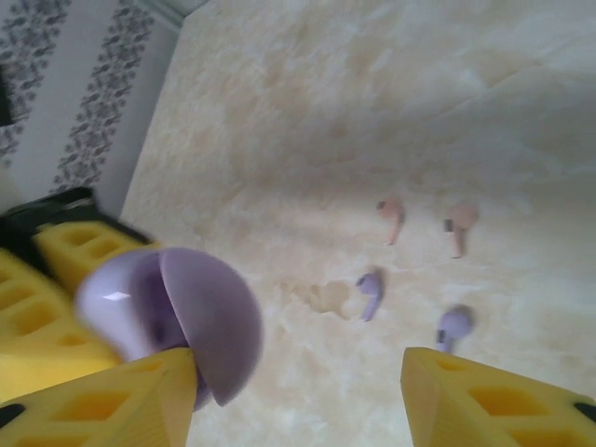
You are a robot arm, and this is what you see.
What depth would a depth sensor at the camera report for the mottled beige worktop at <391, 112> in inches? Format: JSON
Answer: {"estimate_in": 11.4}
Tell me how far into the scene the spot at pixel <212, 210> sits, measured from the camera. Report lengths in inches. Format: JSON
Answer: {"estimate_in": 17.3}
I'd like the distance from the camera to the spot at pixel <340, 19>. Report lengths in inches. Format: JSON
Answer: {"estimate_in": 14.5}
The spot at pixel <311, 176> closer than 6.4 inches to the lens? Format: JSON
Answer: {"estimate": false}
camera to the spot at pixel <68, 122> distance pls
Report lengths in inches. Format: JSON
Answer: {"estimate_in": 25.6}
